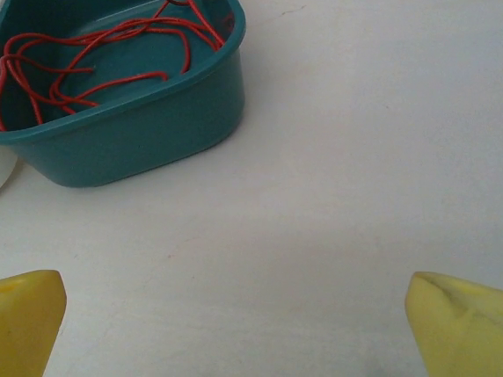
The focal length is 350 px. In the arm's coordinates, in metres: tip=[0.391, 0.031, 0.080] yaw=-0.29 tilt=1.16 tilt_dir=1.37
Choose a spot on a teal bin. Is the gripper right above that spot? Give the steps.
Teal bin: pixel (149, 124)
Where the gripper would land: (264, 345)
Gap right in the picture ≈ -0.049 m
Gap up in the picture ≈ 0.096 m
Picture right, in the arm's axes = (cos(yaw), sin(yaw)) = (cos(-0.29), sin(-0.29)) = (0.958, -0.286)
Picture up, in the arm's axes = (-sin(yaw), cos(yaw)) = (0.286, 0.958)
Move = gap right × picture right + gap up × picture up = -0.049 × (0.958, -0.286) + 0.096 × (0.286, 0.958) = (-0.019, 0.106) m
Goal = tip + move = (0.391, 0.031) + (-0.019, 0.106) = (0.372, 0.137) m
Length of the move = √((-0.019)² + 0.106²) = 0.108 m
Lined up (within 0.02 m)? 0.108 ≥ 0.02, so no
